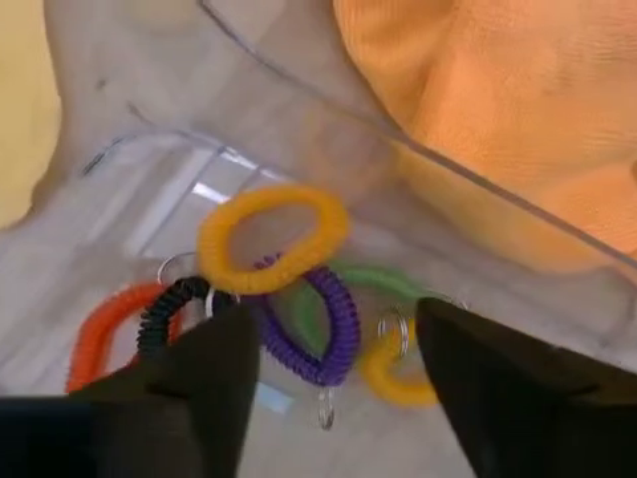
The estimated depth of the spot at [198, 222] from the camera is 0.154 metres.
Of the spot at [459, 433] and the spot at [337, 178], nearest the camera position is the spot at [459, 433].
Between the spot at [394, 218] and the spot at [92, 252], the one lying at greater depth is the spot at [394, 218].
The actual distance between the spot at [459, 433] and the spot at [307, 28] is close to 0.147 metres.
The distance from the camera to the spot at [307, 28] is 0.166 metres.
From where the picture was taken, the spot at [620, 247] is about 0.157 metres away.
